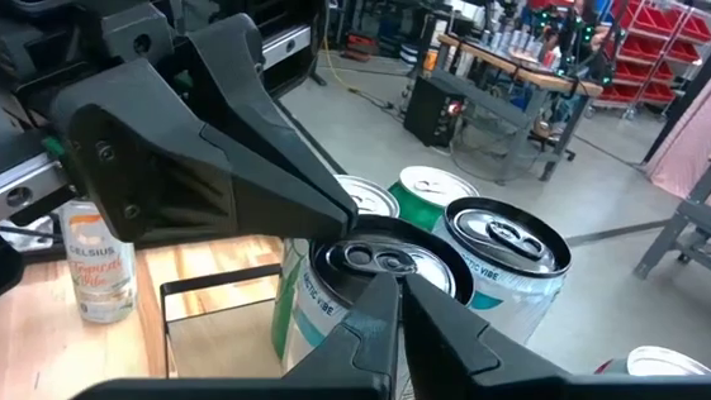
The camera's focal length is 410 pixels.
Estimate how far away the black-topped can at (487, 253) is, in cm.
15.4
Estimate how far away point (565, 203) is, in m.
3.12
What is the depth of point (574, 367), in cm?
171.2
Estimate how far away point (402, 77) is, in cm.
505.6
